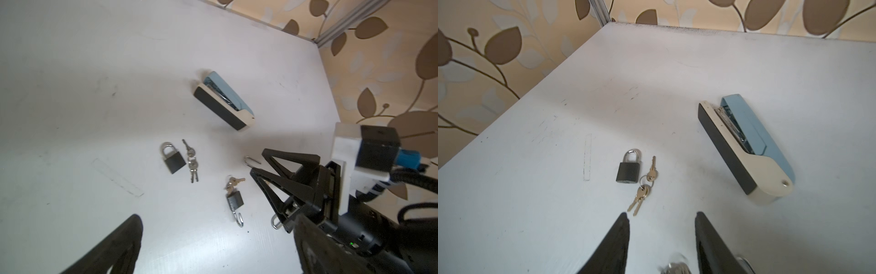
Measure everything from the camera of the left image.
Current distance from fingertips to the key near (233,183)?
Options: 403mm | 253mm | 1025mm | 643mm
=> 253mm
